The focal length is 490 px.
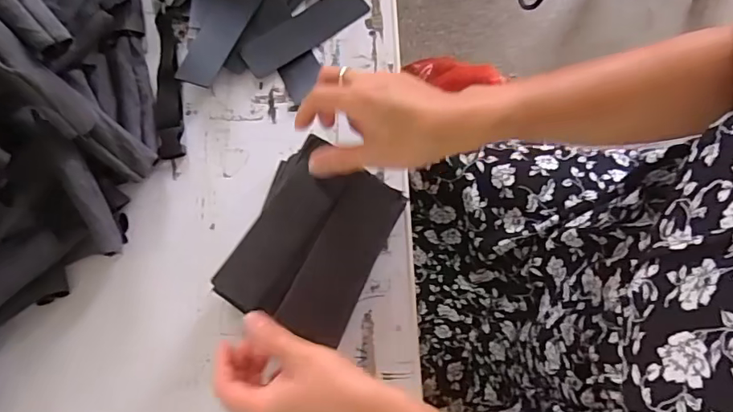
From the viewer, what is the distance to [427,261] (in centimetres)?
70.4

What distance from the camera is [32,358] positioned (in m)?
0.473

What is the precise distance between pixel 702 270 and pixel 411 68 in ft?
3.568

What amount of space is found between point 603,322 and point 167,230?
1.338 feet

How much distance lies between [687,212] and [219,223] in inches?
15.68

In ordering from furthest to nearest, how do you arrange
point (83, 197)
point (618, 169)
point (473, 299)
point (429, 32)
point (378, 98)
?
point (429, 32) > point (473, 299) > point (618, 169) > point (83, 197) > point (378, 98)

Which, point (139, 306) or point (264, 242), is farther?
point (139, 306)

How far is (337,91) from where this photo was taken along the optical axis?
389 millimetres

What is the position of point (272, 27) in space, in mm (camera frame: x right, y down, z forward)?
(-105, -201, 547)

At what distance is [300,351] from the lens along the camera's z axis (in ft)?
1.217

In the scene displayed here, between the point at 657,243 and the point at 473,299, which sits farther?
the point at 473,299

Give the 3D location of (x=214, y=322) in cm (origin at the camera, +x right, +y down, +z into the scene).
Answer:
(-14.8, 11.3, 48.0)

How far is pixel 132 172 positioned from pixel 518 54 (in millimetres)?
1181

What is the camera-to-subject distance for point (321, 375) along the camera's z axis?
1.176 ft

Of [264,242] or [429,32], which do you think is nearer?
[264,242]

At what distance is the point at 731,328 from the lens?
9.26 inches

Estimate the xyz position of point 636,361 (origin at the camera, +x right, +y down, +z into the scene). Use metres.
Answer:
(0.150, 0.086, 0.281)

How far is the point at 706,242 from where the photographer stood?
265mm

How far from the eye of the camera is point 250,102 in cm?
53.1

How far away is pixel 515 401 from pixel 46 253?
54.9 cm

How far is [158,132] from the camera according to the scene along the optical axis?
0.523 meters

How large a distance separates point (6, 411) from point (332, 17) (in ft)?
1.684

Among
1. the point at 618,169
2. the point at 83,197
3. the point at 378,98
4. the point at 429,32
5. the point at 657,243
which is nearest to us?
the point at 657,243
